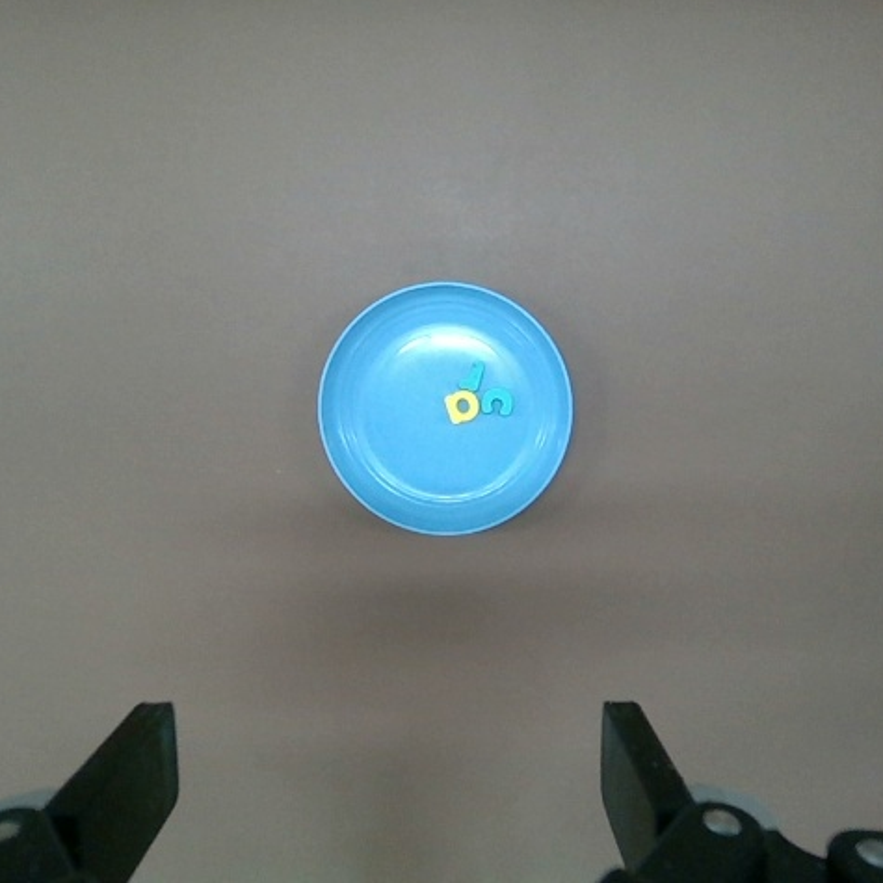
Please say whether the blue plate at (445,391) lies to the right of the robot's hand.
yes

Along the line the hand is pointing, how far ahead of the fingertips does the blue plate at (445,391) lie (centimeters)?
41.7

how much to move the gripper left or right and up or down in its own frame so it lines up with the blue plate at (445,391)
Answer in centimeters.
1.6 to the right; 6.9 up

